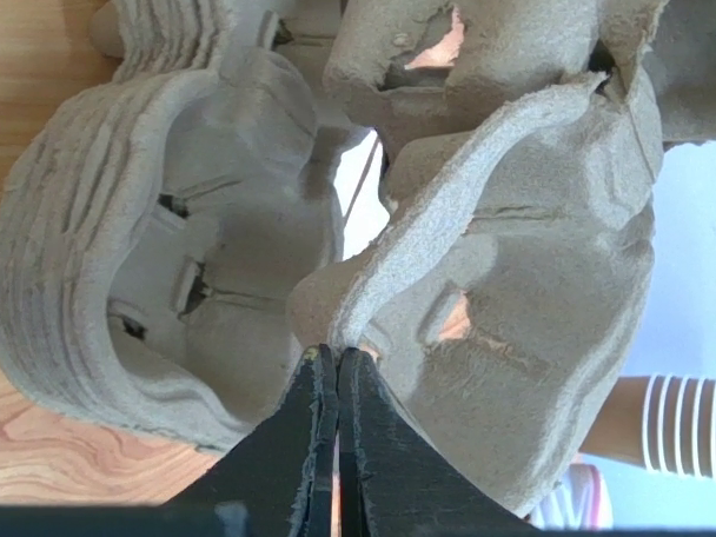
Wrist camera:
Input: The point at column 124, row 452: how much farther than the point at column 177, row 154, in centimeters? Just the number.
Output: 5.5
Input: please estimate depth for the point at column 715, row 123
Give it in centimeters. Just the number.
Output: 20.9
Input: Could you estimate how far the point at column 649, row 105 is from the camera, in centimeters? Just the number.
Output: 18.3
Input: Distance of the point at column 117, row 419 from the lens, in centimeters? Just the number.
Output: 21.2
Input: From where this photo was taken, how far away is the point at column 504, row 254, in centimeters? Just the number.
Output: 18.8
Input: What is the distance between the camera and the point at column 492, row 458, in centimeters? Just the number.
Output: 18.4
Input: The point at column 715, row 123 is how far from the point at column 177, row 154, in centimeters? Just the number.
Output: 15.8
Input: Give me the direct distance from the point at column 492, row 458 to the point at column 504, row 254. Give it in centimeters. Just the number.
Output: 4.9
